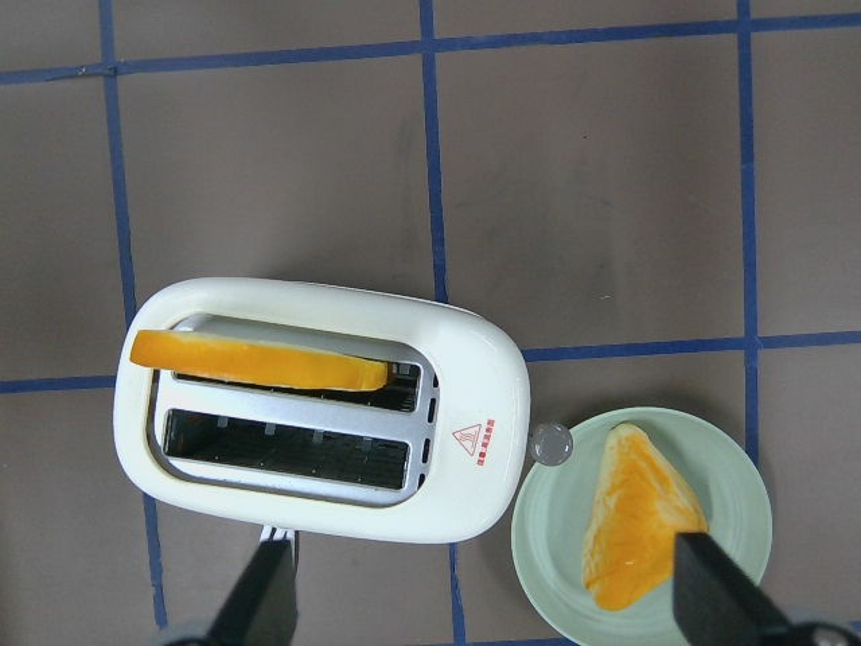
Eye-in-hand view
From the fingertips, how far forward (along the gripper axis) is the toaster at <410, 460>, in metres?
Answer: 0.170 metres from the fingertips.
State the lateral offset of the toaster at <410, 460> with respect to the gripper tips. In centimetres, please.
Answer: 2.4 centimetres left, roughly.
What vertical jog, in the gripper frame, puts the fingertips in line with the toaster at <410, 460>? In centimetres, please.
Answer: It's 3.4 centimetres down.
